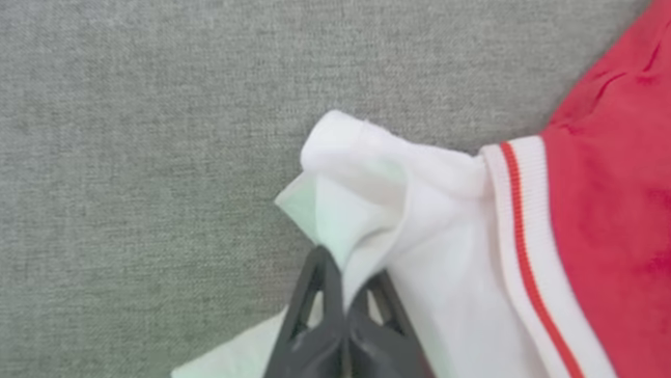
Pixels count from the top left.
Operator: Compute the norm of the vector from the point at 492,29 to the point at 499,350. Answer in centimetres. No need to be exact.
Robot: Roughly 10 centimetres.
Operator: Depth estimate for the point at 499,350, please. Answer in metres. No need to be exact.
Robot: Roughly 0.12 metres.
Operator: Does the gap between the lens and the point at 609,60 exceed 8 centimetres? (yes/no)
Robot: Yes.
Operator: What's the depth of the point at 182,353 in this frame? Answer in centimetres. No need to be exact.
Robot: Roughly 14 centimetres.
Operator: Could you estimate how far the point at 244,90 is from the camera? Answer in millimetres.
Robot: Roughly 156 millimetres.
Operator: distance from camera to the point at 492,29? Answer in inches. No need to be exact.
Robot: Roughly 6 inches.
